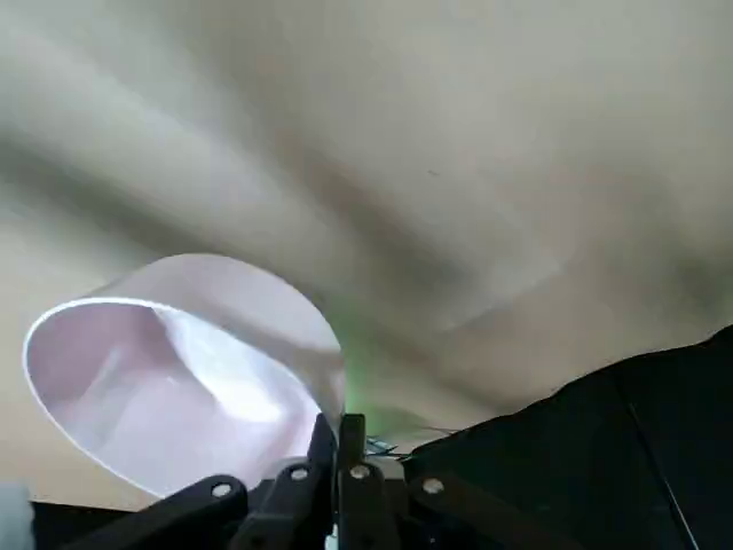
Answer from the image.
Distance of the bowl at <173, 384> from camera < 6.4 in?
Nope.
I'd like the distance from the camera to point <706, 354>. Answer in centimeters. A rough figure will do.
68 cm.
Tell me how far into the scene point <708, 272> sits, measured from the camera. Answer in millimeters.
550 mm.
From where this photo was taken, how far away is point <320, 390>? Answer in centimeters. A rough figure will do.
14 cm.
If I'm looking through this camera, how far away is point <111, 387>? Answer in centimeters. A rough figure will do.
19 cm.
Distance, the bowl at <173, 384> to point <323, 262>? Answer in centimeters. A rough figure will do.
29 cm.
